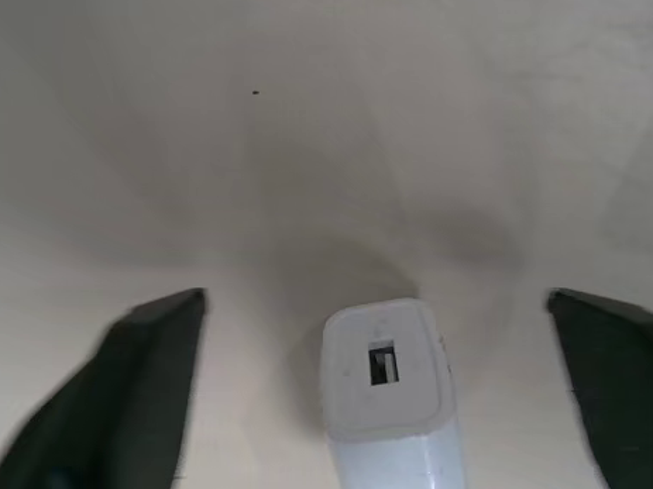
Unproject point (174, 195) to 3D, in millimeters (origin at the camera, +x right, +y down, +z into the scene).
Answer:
(-28, -9, 104)

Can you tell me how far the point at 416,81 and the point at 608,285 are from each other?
0.183 feet

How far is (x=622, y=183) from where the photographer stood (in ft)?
0.334

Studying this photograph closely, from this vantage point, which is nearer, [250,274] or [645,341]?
[645,341]

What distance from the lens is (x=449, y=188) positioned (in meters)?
0.103

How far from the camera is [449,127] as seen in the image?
9.8 cm

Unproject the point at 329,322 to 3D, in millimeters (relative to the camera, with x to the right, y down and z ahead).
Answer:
(1, 15, 104)

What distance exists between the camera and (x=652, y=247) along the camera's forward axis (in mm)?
107

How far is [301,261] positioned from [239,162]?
0.076 ft

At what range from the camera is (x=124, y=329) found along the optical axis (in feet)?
0.253

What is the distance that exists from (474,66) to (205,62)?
45 millimetres

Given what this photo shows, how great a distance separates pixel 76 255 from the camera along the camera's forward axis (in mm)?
110

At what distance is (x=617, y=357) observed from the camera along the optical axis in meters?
0.081

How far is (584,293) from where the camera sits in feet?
0.316

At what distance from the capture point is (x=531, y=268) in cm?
10.9

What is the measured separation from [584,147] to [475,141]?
1.9cm

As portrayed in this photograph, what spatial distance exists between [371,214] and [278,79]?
0.030 m

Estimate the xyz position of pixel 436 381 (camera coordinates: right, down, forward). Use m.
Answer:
(0.018, 0.023, 0.093)

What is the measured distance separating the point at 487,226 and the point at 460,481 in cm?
4.7

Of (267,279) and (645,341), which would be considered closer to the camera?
(645,341)
